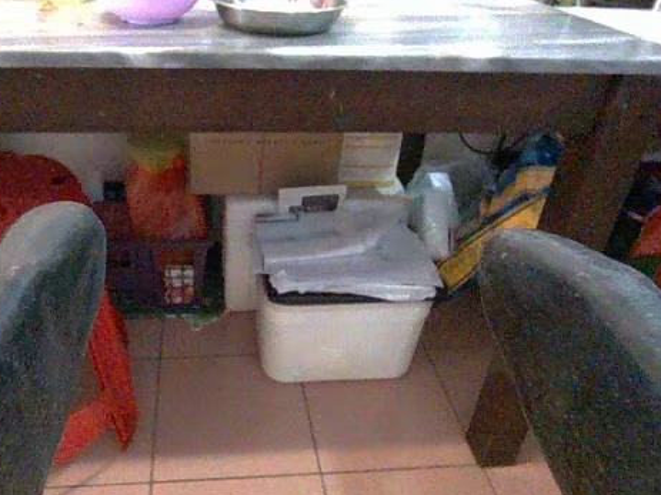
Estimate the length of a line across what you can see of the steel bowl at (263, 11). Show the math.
True span ~ 12.6 cm
Endpoints: (219, 11), (340, 11)
Span in pixels = 340 - 219 = 121 px
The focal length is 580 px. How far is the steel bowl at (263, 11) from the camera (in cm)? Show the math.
Depth = focal length * true span / span in pixels = 580 * 12.6 / 121 = 60.4 cm
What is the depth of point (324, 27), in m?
0.609
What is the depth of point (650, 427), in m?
0.062
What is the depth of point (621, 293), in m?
0.073
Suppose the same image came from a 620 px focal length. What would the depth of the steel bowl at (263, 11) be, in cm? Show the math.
Depth = focal length * true span / span in pixels = 620 * 12.6 / 121 = 64.6 cm
